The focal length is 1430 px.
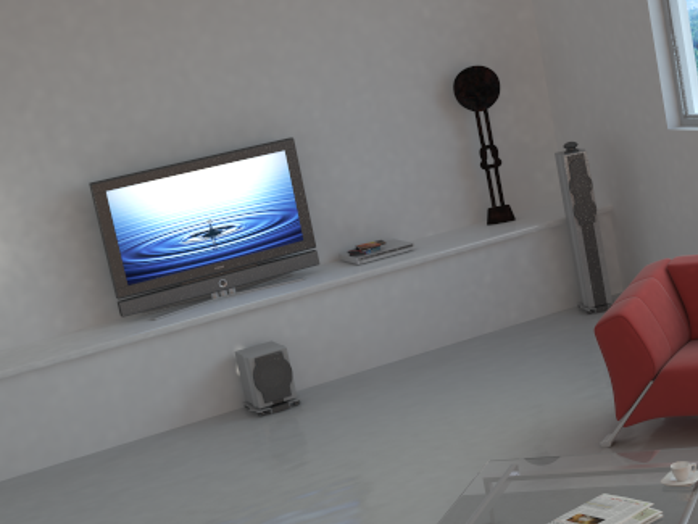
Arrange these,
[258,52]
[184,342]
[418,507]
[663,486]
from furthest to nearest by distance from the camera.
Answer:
[258,52] → [184,342] → [418,507] → [663,486]

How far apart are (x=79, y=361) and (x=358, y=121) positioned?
101 inches

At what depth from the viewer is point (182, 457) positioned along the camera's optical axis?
27.5 feet

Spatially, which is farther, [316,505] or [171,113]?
[171,113]

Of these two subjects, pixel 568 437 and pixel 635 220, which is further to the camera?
pixel 635 220

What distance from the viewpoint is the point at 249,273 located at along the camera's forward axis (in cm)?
949

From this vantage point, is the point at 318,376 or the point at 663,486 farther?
the point at 318,376

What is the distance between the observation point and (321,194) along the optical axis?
9.89 m

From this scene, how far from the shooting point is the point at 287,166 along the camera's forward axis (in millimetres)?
9526

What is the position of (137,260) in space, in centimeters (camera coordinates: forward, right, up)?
(922, -133, 1)

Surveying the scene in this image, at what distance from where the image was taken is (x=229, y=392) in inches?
360

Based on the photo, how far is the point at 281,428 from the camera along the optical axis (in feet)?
28.1

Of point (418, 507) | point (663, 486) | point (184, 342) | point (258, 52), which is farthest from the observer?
point (258, 52)

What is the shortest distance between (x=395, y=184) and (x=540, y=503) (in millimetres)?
4681

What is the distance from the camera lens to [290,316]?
30.4 feet

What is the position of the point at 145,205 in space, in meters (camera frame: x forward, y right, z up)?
(9.20, -1.28, 0.36)

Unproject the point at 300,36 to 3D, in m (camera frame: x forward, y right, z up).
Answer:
(9.72, -0.32, 1.53)

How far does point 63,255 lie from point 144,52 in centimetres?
140

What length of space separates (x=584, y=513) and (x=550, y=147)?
5.45m

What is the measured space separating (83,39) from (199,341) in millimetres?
2046

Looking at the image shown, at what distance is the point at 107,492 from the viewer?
8020mm

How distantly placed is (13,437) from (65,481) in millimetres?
501

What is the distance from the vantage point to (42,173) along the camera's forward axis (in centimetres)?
920
